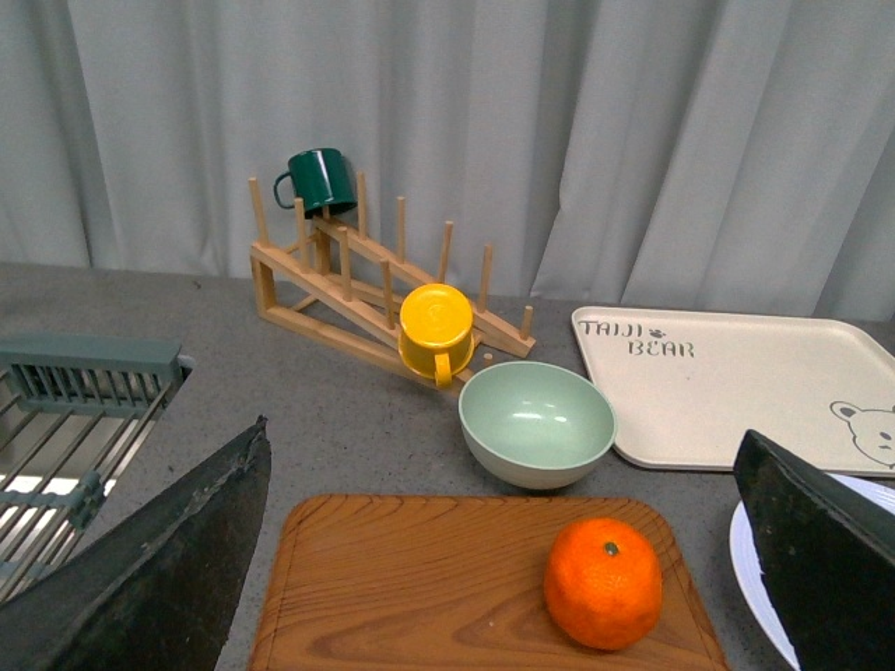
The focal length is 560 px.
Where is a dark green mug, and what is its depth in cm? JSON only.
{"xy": [318, 181], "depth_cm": 65.9}
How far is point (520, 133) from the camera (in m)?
0.643
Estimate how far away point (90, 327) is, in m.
0.656
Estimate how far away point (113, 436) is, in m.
0.570
